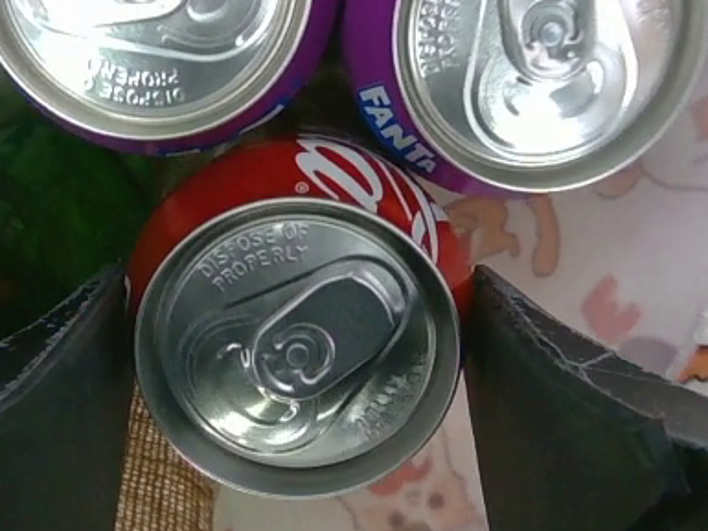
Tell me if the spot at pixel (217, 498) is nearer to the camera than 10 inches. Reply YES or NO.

YES

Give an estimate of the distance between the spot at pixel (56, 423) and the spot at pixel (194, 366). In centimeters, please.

Roughly 3.1 centimeters

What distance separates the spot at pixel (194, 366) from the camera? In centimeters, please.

Roughly 12.0 centimeters

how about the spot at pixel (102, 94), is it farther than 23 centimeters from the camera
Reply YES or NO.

NO

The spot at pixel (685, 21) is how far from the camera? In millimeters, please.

Roughly 120 millimeters

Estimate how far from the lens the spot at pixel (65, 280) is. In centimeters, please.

Roughly 13.1 centimeters

